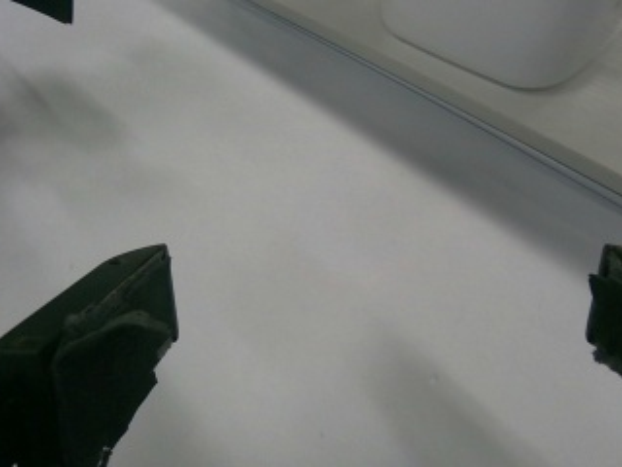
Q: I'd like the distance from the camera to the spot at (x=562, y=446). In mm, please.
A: 131 mm
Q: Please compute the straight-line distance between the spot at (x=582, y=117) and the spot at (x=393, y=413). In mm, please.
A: 160 mm
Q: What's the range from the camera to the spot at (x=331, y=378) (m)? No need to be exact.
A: 0.16 m
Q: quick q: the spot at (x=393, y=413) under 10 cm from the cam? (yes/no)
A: No
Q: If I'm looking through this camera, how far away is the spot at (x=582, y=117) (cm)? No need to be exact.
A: 19 cm
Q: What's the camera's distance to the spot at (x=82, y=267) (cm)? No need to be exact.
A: 20 cm
